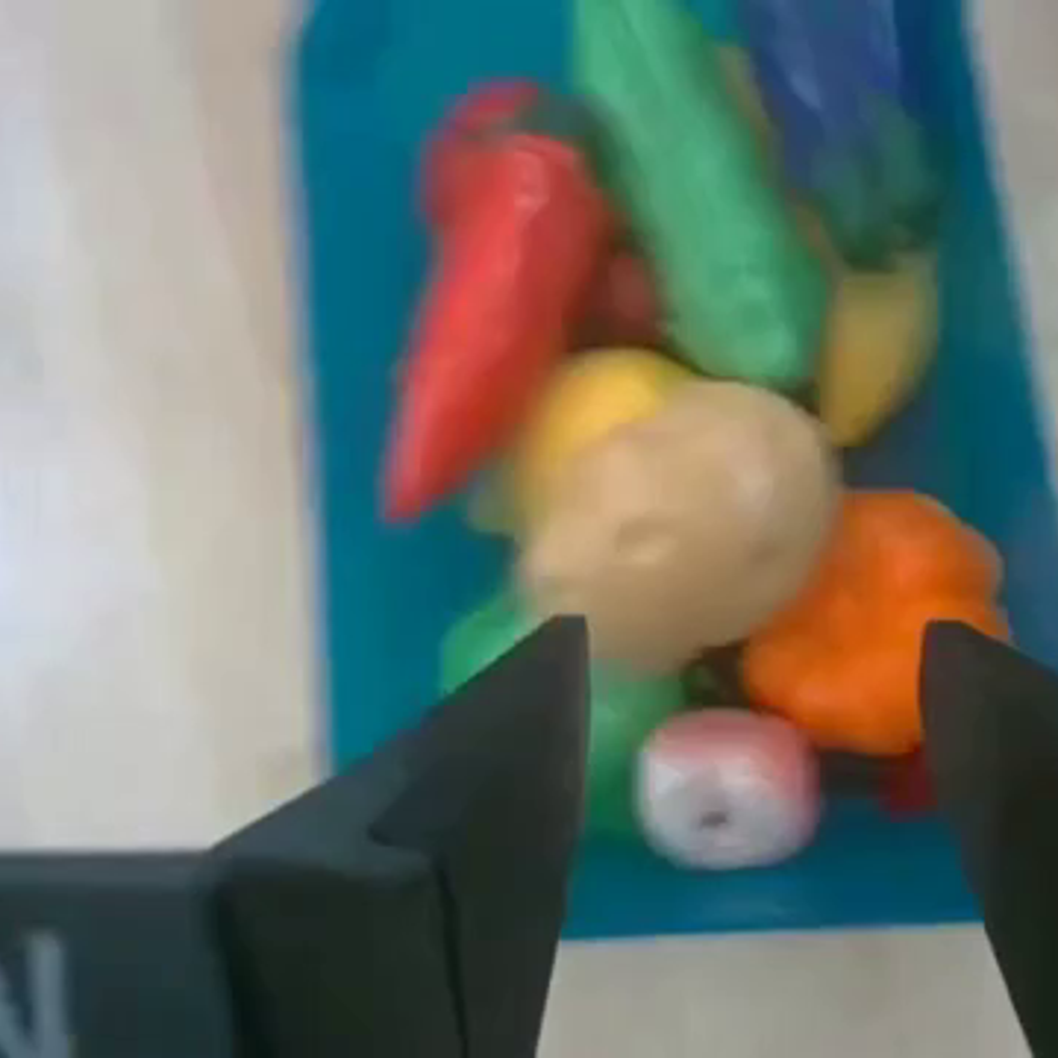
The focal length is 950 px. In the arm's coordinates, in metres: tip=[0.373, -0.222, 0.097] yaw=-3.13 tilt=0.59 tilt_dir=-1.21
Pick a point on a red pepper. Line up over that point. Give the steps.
Red pepper: pixel (486, 280)
Spot straight below the gripper: (795, 695)
Error right in the picture ≈ -0.051 m
Error up in the picture ≈ 0.072 m
Picture right, in the arm's axes = (cos(yaw), sin(yaw)) = (cos(-3.13), sin(-3.13)) = (-1.000, -0.012)
Picture up, in the arm's axes = (-sin(yaw), cos(yaw)) = (0.012, -1.000)
Move = error right · picture right + error up · picture up = -0.051 · (-1.000, -0.012) + 0.072 · (0.012, -1.000) = (0.052, -0.071) m
Target = tip + move = (0.373, -0.222) + (0.052, -0.071) = (0.425, -0.293) m
Distance to move = √(0.052² + (-0.071)²) = 0.088 m
Lined up before moving (within 0.02 m)? 0.088 ≥ 0.02, so no
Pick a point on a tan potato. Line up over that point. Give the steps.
Tan potato: pixel (671, 545)
Spot straight below the gripper: (795, 695)
Error right in the picture ≈ -0.017 m
Error up in the picture ≈ 0.022 m
Picture right, in the arm's axes = (cos(yaw), sin(yaw)) = (cos(-3.13), sin(-3.13)) = (-1.000, -0.012)
Picture up, in the arm's axes = (-sin(yaw), cos(yaw)) = (0.012, -1.000)
Move = error right · picture right + error up · picture up = -0.017 · (-1.000, -0.012) + 0.022 · (0.012, -1.000) = (0.017, -0.022) m
Target = tip + move = (0.373, -0.222) + (0.017, -0.022) = (0.390, -0.244) m
Distance to move = √(0.017² + (-0.022)²) = 0.028 m
Lined up before moving (within 0.02 m)? 0.028 ≥ 0.02, so no
